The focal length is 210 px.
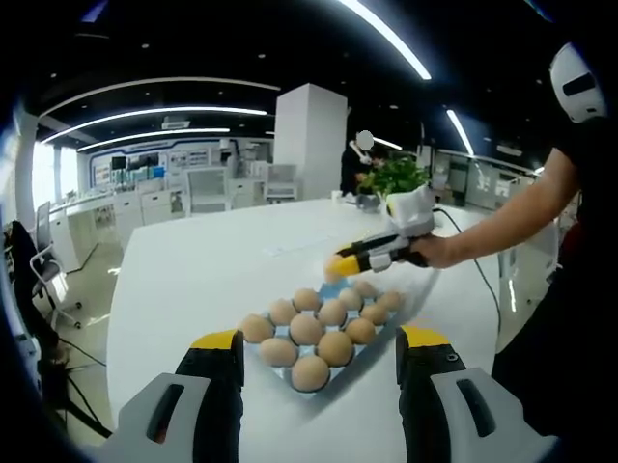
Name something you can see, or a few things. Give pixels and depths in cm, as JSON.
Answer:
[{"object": "egg tray", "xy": [311, 348], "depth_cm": 22.4}, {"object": "white bench", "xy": [193, 280], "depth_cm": 39.9}]

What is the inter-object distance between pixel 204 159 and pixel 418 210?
784.4 cm

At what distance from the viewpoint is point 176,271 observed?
42.0cm

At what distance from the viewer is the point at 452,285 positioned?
41.8 centimetres

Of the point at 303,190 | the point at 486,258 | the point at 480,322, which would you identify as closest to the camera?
the point at 480,322

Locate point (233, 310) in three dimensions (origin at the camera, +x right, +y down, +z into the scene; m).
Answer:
(-0.148, 0.133, 0.328)

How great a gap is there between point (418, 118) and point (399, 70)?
2016mm

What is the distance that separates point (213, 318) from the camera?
0.981 ft

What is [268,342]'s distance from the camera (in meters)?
0.215

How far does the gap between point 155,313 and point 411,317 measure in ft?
1.554

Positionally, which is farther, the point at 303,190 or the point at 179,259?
the point at 303,190

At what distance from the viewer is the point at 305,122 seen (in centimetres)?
319.2

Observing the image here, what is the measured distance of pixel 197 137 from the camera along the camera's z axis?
18.548 ft

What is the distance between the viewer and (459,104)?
109.54 inches

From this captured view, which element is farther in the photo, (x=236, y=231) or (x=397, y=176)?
(x=397, y=176)

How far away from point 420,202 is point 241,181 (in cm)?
285.7

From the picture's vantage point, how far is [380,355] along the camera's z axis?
0.249m

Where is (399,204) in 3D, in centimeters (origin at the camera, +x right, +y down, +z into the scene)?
(12.7, -4.7, 29.3)
